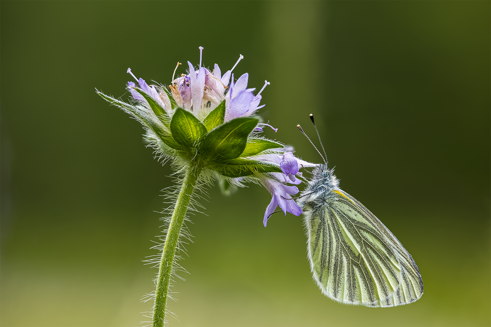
Prompt: length the flower at pixel [197, 130] please
(A) 7.2 cm
(B) 1.7 cm
(C) 3.5 cm
Response: (C) 3.5 cm

Prompt: please estimate depth for the green leaf at pixel [244, 167]
(A) 6.8 cm
(B) 13.4 cm
(C) 9.6 cm
Response: (A) 6.8 cm

Prompt: What's the range from the camera to the flower at pixel [197, 130]?
(A) 6.3 cm
(B) 13.7 cm
Response: (A) 6.3 cm

